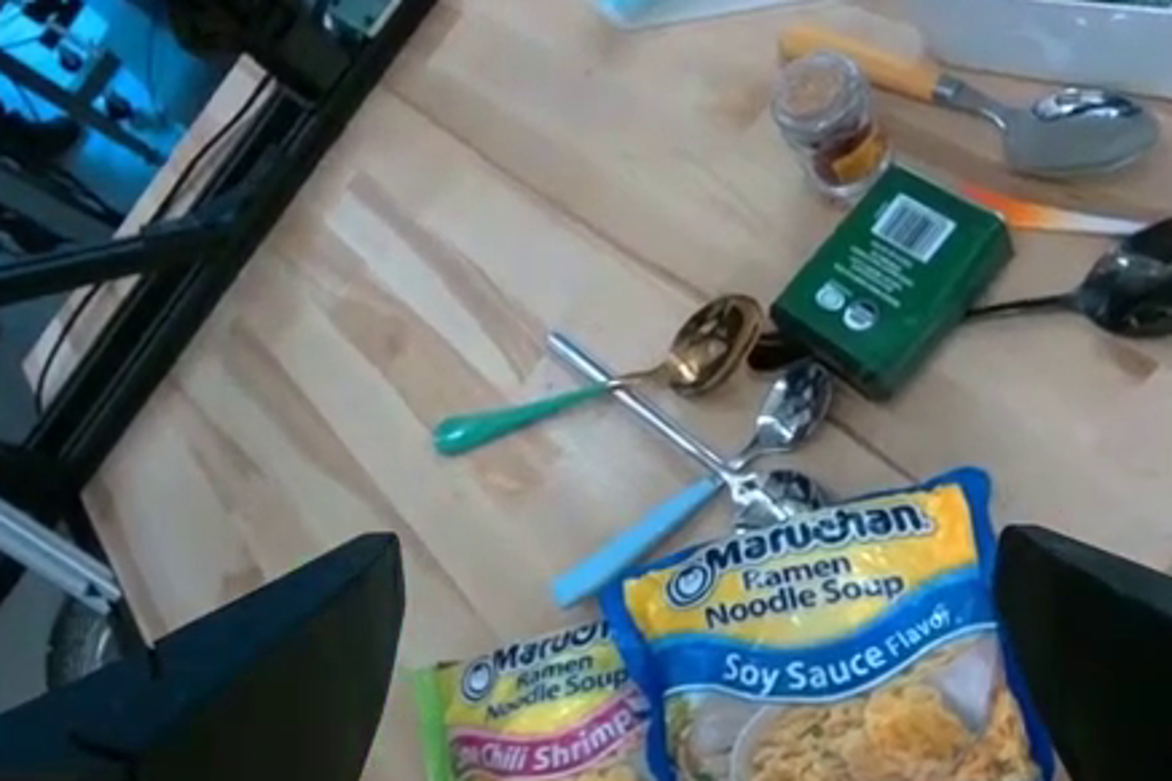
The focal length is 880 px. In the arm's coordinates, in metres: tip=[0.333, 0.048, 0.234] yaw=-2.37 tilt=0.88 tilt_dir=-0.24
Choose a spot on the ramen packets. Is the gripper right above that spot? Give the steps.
Ramen packets: at (835, 672)
Where the gripper would land: (1047, 688)
Offset right in the image ≈ -0.057 m
Offset up in the image ≈ 0.005 m
Image right, in the arm's axes = (cos(yaw), sin(yaw)) = (cos(-2.37), sin(-2.37)) = (-0.717, -0.697)
Image up, in the arm's axes = (-sin(yaw), cos(yaw)) = (0.697, -0.717)
Move = offset right × image right + offset up × image up = -0.057 × (-0.717, -0.697) + 0.005 × (0.697, -0.717) = (0.044, 0.036) m
Target = tip + move = (0.333, 0.048) + (0.044, 0.036) = (0.377, 0.084) m
Distance to move = √(0.044² + 0.036²) = 0.057 m
Lined up (within 0.02 m)? 0.057 ≥ 0.02, so no
